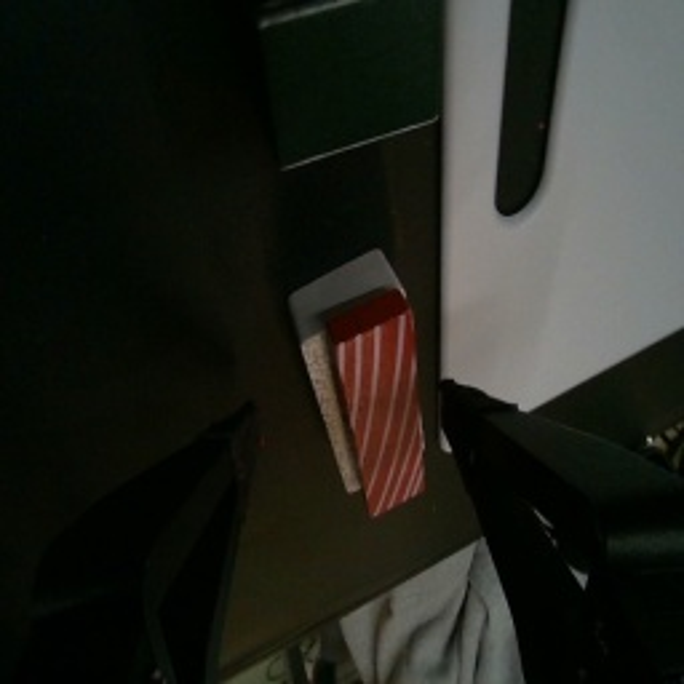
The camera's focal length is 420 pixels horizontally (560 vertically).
- pixel (634,551) z-depth: 71 mm
- pixel (484,631) z-depth: 478 mm
- pixel (410,631) z-depth: 488 mm
- pixel (404,610) z-depth: 486 mm
- pixel (1,239) z-depth: 114 mm
- pixel (407,602) z-depth: 484 mm
- straight-line distance pixel (484,631) to pixel (634,551): 476 mm
